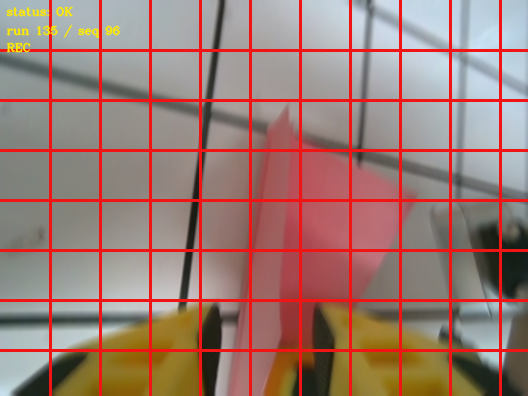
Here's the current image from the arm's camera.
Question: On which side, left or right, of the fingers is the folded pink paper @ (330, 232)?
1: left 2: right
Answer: 2

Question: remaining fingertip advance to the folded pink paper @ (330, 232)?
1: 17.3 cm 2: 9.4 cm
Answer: 2

